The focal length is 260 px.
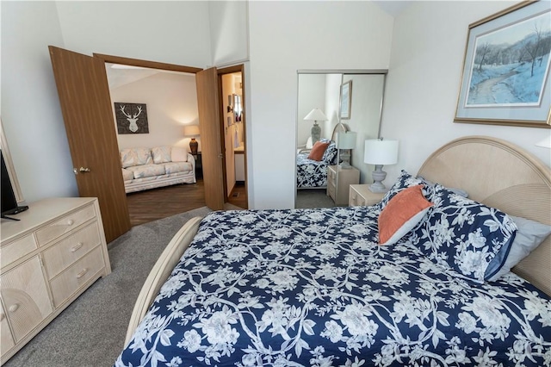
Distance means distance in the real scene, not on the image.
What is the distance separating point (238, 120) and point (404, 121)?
4.42 meters

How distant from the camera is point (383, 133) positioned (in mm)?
3467

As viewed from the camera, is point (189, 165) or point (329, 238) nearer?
point (329, 238)

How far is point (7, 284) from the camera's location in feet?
5.18

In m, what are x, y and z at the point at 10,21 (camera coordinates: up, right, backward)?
(1.37, -2.24, -2.18)

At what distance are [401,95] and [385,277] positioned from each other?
7.81ft

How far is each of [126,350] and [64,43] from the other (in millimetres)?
3185

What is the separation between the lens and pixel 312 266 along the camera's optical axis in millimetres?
1508

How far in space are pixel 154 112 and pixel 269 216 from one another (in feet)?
17.1

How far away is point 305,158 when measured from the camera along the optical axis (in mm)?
3848

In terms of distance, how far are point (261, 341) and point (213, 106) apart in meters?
3.25

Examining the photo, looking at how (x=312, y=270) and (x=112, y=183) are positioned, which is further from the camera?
(x=112, y=183)

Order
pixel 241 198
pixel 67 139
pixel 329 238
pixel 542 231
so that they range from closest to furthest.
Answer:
pixel 542 231 < pixel 329 238 < pixel 67 139 < pixel 241 198

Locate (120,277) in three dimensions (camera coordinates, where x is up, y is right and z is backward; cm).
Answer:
(-90, -148, -247)

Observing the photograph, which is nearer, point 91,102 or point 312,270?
point 312,270

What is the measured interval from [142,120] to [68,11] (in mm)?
3379

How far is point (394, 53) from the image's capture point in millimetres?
3191

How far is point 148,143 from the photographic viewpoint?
20.1 feet

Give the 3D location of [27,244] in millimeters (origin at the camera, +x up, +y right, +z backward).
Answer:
(-400, -1637, -1698)

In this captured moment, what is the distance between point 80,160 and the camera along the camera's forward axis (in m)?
2.67

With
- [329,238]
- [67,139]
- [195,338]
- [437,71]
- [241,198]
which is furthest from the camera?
[241,198]

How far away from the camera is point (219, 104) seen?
3.90 m

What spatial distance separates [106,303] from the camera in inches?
83.4
